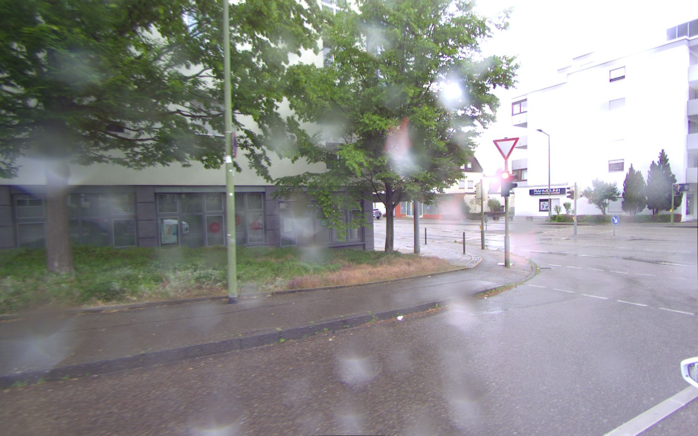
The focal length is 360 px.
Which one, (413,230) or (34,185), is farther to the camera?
(413,230)

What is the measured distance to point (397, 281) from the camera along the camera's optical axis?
27.3 ft

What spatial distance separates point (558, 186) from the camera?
1515 inches

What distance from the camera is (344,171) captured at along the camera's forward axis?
947 cm

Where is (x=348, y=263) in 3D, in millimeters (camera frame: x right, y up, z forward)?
(-80, -1054, 9089)

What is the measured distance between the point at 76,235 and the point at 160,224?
2.04m

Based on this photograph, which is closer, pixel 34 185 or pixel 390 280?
pixel 390 280

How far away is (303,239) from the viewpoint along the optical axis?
45.1 feet

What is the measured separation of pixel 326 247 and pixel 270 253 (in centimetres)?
237

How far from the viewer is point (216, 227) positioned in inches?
463

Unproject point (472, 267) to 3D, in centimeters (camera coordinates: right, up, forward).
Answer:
(366, -138, 1087)

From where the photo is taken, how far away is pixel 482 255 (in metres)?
14.5

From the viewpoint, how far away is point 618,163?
1428 inches

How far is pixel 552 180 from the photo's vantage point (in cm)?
4182

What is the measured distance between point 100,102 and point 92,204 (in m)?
6.25

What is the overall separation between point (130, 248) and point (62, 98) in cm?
437

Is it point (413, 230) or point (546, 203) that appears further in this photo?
point (546, 203)

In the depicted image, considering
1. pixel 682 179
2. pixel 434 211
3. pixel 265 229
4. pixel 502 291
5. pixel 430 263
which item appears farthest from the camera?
pixel 434 211

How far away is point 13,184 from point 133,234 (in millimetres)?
2869

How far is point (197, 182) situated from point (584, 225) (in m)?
28.0

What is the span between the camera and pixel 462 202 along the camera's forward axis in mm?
45171

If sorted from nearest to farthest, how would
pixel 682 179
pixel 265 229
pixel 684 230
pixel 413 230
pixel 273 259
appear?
pixel 273 259, pixel 265 229, pixel 413 230, pixel 684 230, pixel 682 179

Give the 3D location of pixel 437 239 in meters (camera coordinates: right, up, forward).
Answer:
(5.40, -1.14, 22.54)
